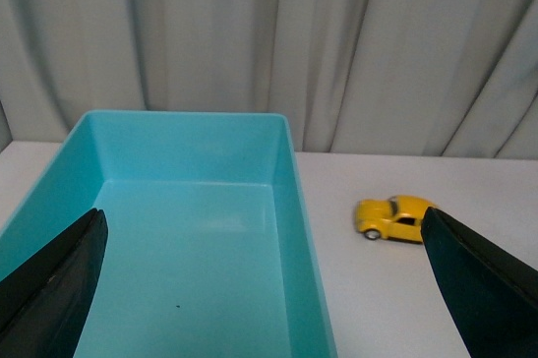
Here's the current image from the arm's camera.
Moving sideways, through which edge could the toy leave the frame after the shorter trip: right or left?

Right

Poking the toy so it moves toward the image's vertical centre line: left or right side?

Right

